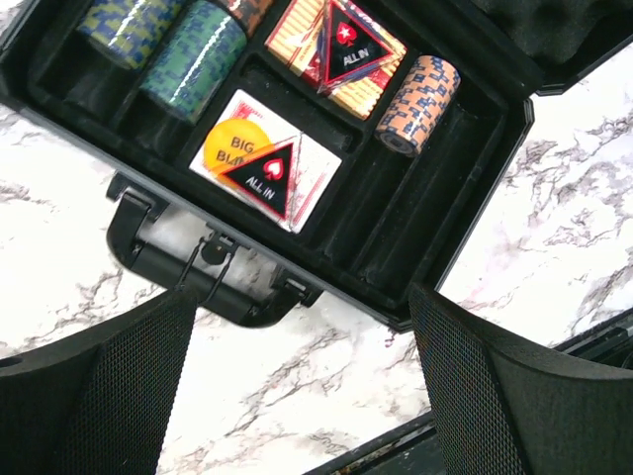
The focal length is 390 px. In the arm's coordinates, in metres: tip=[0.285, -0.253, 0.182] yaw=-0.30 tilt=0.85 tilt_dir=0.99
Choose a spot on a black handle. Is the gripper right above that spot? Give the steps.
Black handle: at (139, 256)
Going straight down, the gripper lands at: (249, 252)
Gap right in the picture ≈ -0.078 m
Gap up in the picture ≈ 0.001 m
Picture right, in the arm's axes = (cos(yaw), sin(yaw)) = (cos(-0.30), sin(-0.30)) = (0.955, -0.296)
Picture up, in the arm's axes = (-sin(yaw), cos(yaw)) = (0.296, 0.955)
Move = gap right · picture right + gap up · picture up = -0.078 · (0.955, -0.296) + 0.001 · (0.296, 0.955) = (-0.074, 0.024) m
New position = tip + move = (0.285, -0.253) + (-0.074, 0.024) = (0.211, -0.229) m
Distance to move = √((-0.074)² + 0.024²) = 0.078 m
Lined up (within 0.02 m)? 0.078 ≥ 0.02, so no
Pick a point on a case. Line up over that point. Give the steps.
Case: at (390, 225)
Going straight down, the gripper lands at: (249, 252)
Gap right in the picture ≈ 0.115 m
Gap up in the picture ≈ 0.021 m
Picture right, in the arm's axes = (cos(yaw), sin(yaw)) = (cos(-0.30), sin(-0.30)) = (0.955, -0.296)
Picture up, in the arm's axes = (-sin(yaw), cos(yaw)) = (0.296, 0.955)
Move = gap right · picture right + gap up · picture up = 0.115 · (0.955, -0.296) + 0.021 · (0.296, 0.955) = (0.116, -0.014) m
New position = tip + move = (0.285, -0.253) + (0.116, -0.014) = (0.401, -0.267) m
Distance to move = √(0.116² + (-0.014)²) = 0.117 m
Lined up before moving (within 0.02 m)? 0.117 ≥ 0.02, so no
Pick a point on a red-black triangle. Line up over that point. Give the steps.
Red-black triangle: at (253, 177)
Going straight down, the gripper lands at: (249, 252)
Gap right in the picture ≈ -0.001 m
Gap up in the picture ≈ 0.055 m
Picture right, in the arm's axes = (cos(yaw), sin(yaw)) = (cos(-0.30), sin(-0.30)) = (0.955, -0.296)
Picture up, in the arm's axes = (-sin(yaw), cos(yaw)) = (0.296, 0.955)
Move = gap right · picture right + gap up · picture up = -0.001 · (0.955, -0.296) + 0.055 · (0.296, 0.955) = (0.015, 0.053) m
New position = tip + move = (0.285, -0.253) + (0.015, 0.053) = (0.300, -0.200) m
Distance to move = √(0.015² + 0.053²) = 0.055 m
Lined up before moving (within 0.02 m)? 0.055 ≥ 0.02, so no
